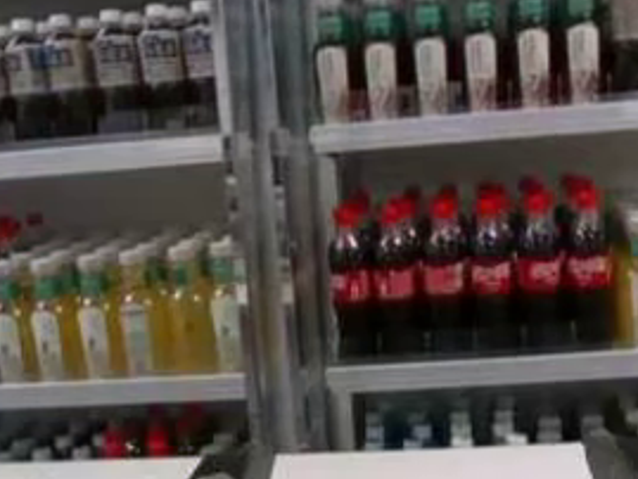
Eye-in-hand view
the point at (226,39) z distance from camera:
1.084 m
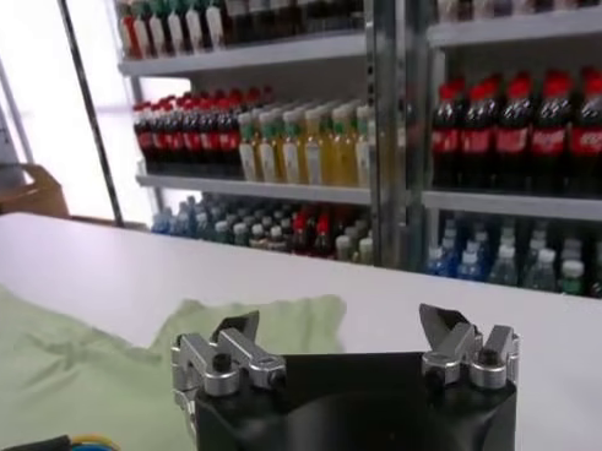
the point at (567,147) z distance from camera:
0.791 m
